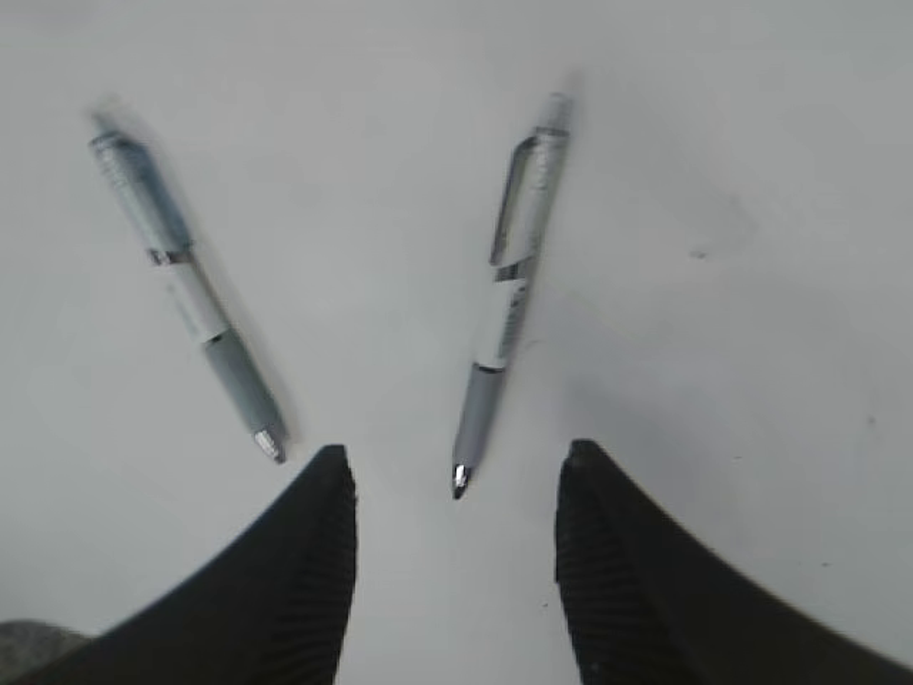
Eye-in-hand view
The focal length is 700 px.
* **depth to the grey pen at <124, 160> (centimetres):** 25.9
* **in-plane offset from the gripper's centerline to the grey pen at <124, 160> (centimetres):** left 11.7 and up 1.8
